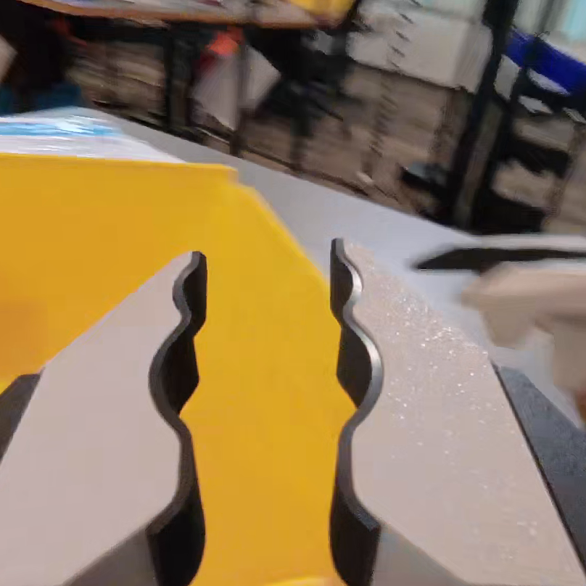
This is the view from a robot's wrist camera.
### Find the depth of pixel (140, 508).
About 0.07 m

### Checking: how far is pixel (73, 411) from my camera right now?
About 0.08 m

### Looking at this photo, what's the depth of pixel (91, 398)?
About 0.09 m

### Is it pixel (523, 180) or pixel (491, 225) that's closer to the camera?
Pixel (491, 225)

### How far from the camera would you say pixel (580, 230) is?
About 3.34 m

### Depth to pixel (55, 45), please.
About 2.60 m

